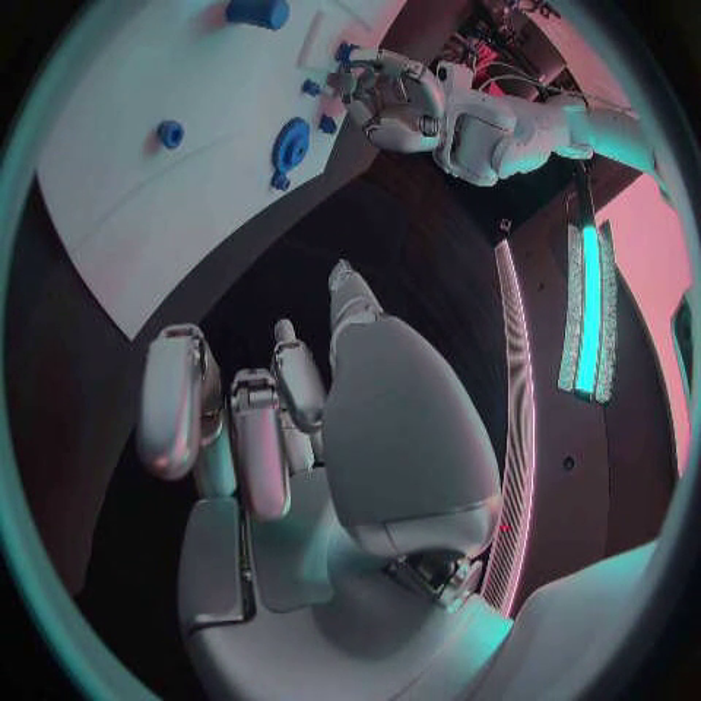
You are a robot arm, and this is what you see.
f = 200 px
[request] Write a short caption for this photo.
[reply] Two robot hands near a white table scattered with blue parts.
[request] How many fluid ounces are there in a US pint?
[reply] There are 16 US fluid ounces in a US pint.
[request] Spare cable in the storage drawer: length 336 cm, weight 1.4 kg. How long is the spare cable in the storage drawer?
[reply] The spare cable is 336 cm long.
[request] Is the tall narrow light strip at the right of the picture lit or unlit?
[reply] It is lit, glowing a bright turquoise.
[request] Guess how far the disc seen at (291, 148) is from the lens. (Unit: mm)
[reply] 185 mm.
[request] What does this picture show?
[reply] A fisheye view from a robot's wrist shows its grey hand in front, another robot hand and arm beyond it, and a white table with several blue parts on it.
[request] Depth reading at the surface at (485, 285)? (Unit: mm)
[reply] 1461 mm.
